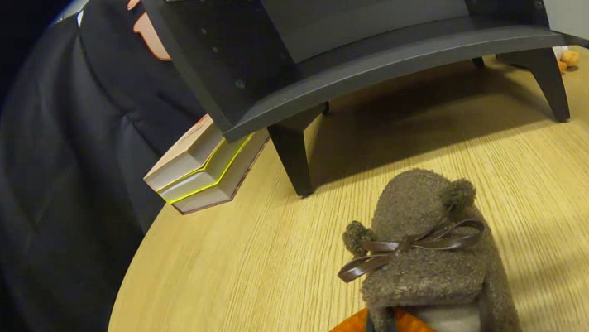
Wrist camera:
nearer the camera? the surface at (297, 262) or the dark shoe cabinet at (371, 69)
The dark shoe cabinet at (371, 69)

which of the surface at (314, 98) and the surface at (352, 156) does the camera see from farther away
The surface at (352, 156)

The surface at (297, 146) is how far from the camera, in mm?
317mm

Does the surface at (299, 257) or the surface at (245, 244) sit farther from the camera?
The surface at (245, 244)

Give me the range from the camera to the surface at (232, 126). Use mm.
266mm

